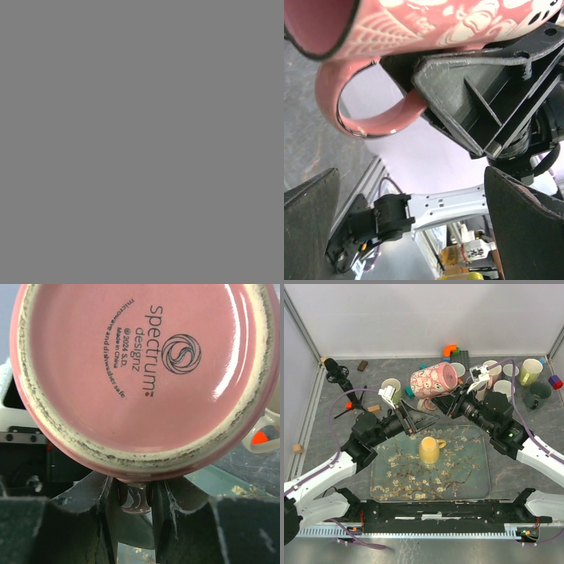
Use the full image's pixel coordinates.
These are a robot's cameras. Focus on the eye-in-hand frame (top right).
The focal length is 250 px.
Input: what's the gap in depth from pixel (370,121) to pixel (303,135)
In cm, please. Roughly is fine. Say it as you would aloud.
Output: Thirty-nine centimetres
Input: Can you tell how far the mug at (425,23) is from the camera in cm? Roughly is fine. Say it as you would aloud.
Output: Seven centimetres
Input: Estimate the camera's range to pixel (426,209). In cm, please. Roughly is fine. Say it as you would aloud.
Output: Fifty centimetres
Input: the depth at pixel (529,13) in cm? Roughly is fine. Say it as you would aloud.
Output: Ten centimetres
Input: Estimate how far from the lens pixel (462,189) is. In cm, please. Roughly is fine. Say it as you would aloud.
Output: Fifty-three centimetres
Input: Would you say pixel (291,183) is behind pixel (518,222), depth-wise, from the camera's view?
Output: Yes
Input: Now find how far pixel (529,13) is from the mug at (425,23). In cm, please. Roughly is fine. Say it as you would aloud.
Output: Six centimetres
